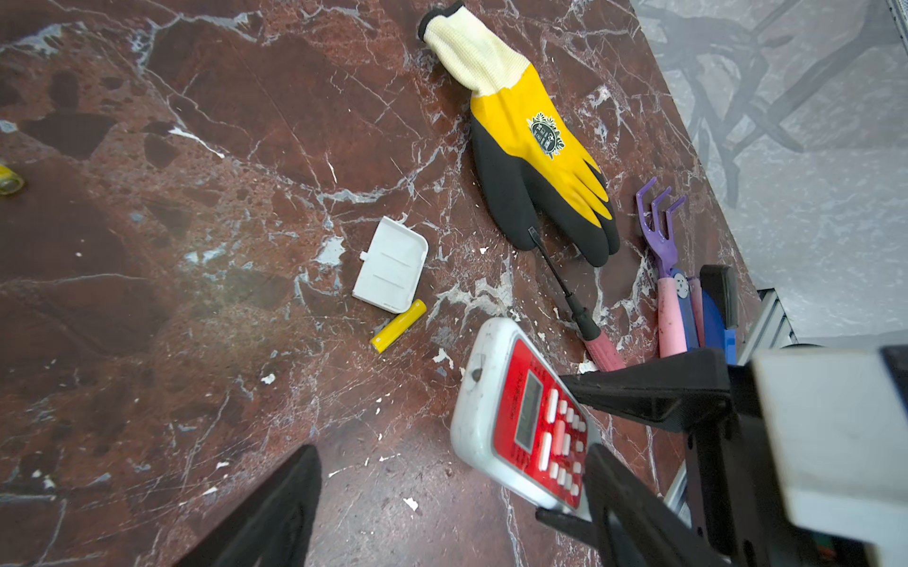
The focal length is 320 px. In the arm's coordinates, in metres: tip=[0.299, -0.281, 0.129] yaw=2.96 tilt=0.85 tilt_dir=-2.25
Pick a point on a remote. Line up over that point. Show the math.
Remote: at (520, 417)
Going straight down, the gripper lands at: (356, 417)
Offset right in the picture ≈ 0.039 m
Offset up in the picture ≈ 0.009 m
Picture right, in the arm's axes = (cos(yaw), sin(yaw)) = (cos(2.96), sin(2.96)) = (-0.984, 0.181)
Picture up, in the arm's axes = (-sin(yaw), cos(yaw)) = (-0.181, -0.984)
Move = offset right × picture right + offset up × picture up = 0.039 × (-0.984, 0.181) + 0.009 × (-0.181, -0.984) = (-0.040, -0.002) m
Target = tip + move = (0.299, -0.281) + (-0.040, -0.002) = (0.259, -0.283) m
Distance to move = √((-0.040)² + (-0.002)²) = 0.040 m
Lined up already (within 0.02 m)? 0.040 ≥ 0.02, so no
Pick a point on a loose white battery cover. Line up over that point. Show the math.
Loose white battery cover: at (390, 265)
Going straight down, the gripper lands at: (356, 417)
Offset right in the picture ≈ 0.016 m
Offset up in the picture ≈ 0.092 m
Picture right, in the arm's axes = (cos(yaw), sin(yaw)) = (cos(2.96), sin(2.96)) = (-0.984, 0.181)
Picture up, in the arm's axes = (-sin(yaw), cos(yaw)) = (-0.181, -0.984)
Move = offset right × picture right + offset up × picture up = 0.016 × (-0.984, 0.181) + 0.092 × (-0.181, -0.984) = (-0.032, -0.088) m
Target = tip + move = (0.299, -0.281) + (-0.032, -0.088) = (0.267, -0.369) m
Distance to move = √((-0.032)² + (-0.088)²) = 0.094 m
Lined up already (within 0.02 m)? 0.094 ≥ 0.02, so no
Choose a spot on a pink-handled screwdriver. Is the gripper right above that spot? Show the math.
Pink-handled screwdriver: at (575, 304)
Going straight down, the gripper lands at: (356, 417)
Offset right in the picture ≈ 0.181 m
Offset up in the picture ≈ 0.080 m
Picture right, in the arm's axes = (cos(yaw), sin(yaw)) = (cos(2.96), sin(2.96)) = (-0.984, 0.181)
Picture up, in the arm's axes = (-sin(yaw), cos(yaw)) = (-0.181, -0.984)
Move = offset right × picture right + offset up × picture up = 0.181 × (-0.984, 0.181) + 0.080 × (-0.181, -0.984) = (-0.193, -0.046) m
Target = tip + move = (0.299, -0.281) + (-0.193, -0.046) = (0.106, -0.327) m
Distance to move = √((-0.193)² + (-0.046)²) = 0.198 m
Lined up (within 0.02 m)? 0.198 ≥ 0.02, so no
